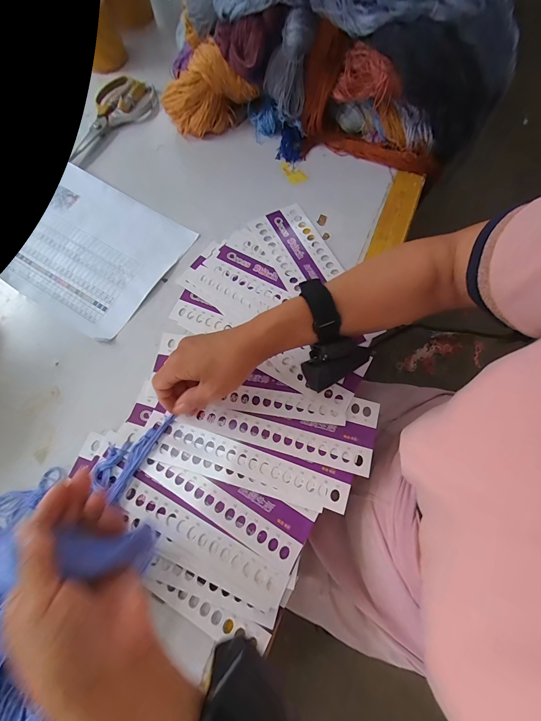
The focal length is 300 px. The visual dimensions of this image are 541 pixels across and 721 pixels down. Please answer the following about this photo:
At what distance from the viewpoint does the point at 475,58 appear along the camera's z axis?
44.7 centimetres

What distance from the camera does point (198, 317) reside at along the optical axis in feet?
1.332

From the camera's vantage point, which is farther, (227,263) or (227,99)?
(227,99)

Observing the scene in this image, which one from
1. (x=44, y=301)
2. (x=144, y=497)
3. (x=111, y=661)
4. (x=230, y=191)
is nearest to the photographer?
(x=111, y=661)

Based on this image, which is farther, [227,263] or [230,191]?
[230,191]

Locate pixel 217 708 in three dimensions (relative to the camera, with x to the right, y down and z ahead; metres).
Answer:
(-0.032, 0.212, 0.185)

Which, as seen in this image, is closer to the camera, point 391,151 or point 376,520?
point 376,520

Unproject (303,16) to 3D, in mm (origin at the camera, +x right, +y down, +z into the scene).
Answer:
(42, -437, 386)

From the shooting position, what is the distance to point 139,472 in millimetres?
342

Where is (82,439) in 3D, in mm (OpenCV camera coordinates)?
(-223, 94, 362)

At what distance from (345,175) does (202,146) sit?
245mm

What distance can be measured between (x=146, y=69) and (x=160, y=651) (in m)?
0.901

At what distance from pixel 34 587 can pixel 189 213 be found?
0.456 m

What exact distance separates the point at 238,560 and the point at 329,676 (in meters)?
0.791

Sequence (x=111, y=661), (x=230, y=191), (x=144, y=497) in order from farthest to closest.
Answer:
(x=230, y=191) → (x=144, y=497) → (x=111, y=661)

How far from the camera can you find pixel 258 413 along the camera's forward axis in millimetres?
361

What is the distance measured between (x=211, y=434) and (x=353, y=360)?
181mm

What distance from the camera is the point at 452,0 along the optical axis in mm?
404

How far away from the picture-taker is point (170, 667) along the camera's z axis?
0.199 metres

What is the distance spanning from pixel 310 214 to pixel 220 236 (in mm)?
139

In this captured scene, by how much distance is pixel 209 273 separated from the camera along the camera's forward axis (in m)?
0.428

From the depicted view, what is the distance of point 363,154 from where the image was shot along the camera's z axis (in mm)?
492

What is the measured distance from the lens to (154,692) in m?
0.184
